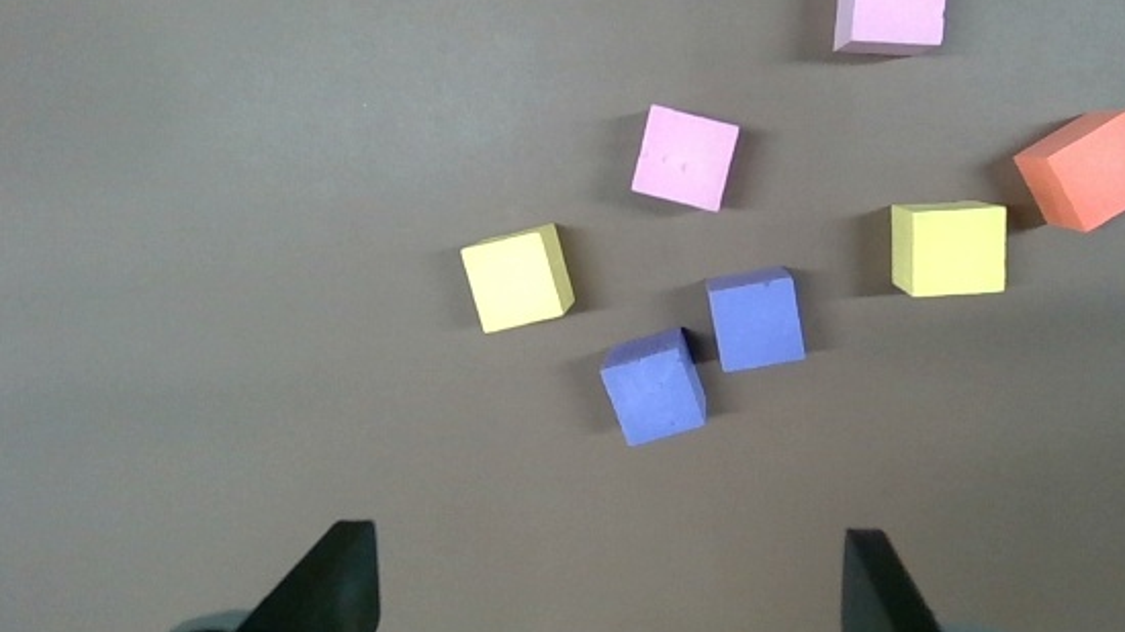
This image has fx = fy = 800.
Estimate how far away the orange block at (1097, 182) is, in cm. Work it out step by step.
True size ≈ 7.1 cm
Edge pixels: (1067, 126), (1115, 216)
Size in pixels = √((1115 - 1067)² + (216 - 126)²) = 102 px
Distance = focal length · true size / size in pixels = 800 · 7.1 / 102 = 55.7 cm
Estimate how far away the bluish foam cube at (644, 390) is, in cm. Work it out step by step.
True size ≈ 6.4 cm
Edge pixels: (611, 401), (697, 373)
Size in pixels = √((697 - 611)² + (401 - 373)²) = 90 px
Distance = focal length · true size / size in pixels = 800 · 6.4 / 90 = 56.9 cm
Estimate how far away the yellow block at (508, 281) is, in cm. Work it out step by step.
True size ≈ 6.9 cm
Edge pixels: (473, 291), (566, 266)
Size in pixels = √((566 - 473)² + (291 - 266)²) = 96 px
Distance = focal length · true size / size in pixels = 800 · 6.9 / 96 = 57.5 cm
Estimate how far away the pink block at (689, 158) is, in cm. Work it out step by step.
True size ≈ 6.1 cm
Edge pixels: (642, 147), (729, 169)
Size in pixels = √((729 - 642)² + (169 - 147)²) = 90 px
Distance = focal length · true size / size in pixels = 800 · 6.1 / 90 = 54.2 cm
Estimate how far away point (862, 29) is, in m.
0.522
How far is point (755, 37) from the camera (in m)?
0.584
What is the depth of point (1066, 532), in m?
0.635
